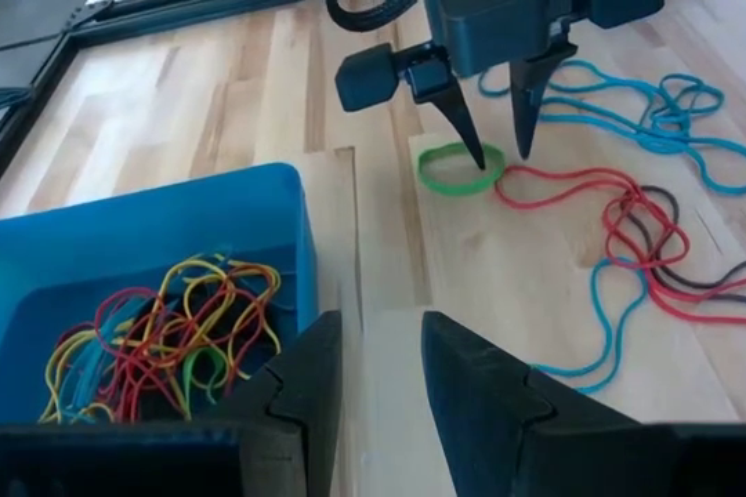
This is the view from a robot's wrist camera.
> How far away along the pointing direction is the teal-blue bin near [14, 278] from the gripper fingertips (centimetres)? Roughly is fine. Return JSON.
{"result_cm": 21}
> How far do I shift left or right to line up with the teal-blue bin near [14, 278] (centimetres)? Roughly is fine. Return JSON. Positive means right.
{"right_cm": -25}
